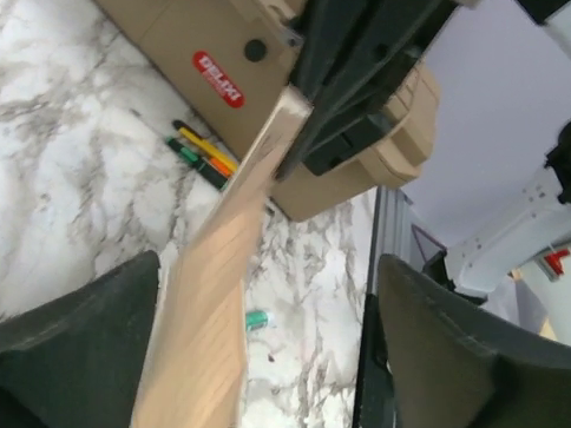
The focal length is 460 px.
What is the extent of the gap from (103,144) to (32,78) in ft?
0.287

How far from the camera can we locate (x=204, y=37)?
51.2cm

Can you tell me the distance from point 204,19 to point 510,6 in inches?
18.23

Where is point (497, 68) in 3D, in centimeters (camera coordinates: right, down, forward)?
(34.0, -23.3, 73.1)

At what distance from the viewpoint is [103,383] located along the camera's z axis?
10.1cm

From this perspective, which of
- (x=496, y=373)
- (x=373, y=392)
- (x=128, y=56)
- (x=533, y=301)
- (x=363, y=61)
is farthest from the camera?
(x=533, y=301)

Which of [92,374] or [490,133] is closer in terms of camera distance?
[92,374]

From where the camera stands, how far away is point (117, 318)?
0.351ft

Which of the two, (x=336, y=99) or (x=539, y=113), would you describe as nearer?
(x=336, y=99)

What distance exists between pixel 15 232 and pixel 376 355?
47.4cm

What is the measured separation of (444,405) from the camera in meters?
0.083

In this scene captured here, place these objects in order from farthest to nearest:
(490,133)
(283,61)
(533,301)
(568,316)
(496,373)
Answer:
(568,316) → (533,301) → (490,133) → (283,61) → (496,373)

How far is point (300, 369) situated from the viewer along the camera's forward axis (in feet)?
1.736

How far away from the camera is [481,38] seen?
0.706m

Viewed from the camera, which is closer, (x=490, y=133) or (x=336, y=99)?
(x=336, y=99)

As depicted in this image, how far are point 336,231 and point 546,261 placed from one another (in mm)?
1157

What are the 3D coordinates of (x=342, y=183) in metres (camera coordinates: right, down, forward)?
(0.069, -0.037, 0.555)

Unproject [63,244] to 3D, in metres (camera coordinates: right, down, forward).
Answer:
(-0.188, 0.026, 0.390)

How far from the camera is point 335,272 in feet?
2.175

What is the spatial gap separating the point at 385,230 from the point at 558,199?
15.04 inches

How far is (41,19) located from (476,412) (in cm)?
54.8

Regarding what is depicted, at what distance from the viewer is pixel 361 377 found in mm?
602

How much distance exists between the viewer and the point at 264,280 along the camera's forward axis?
550 millimetres
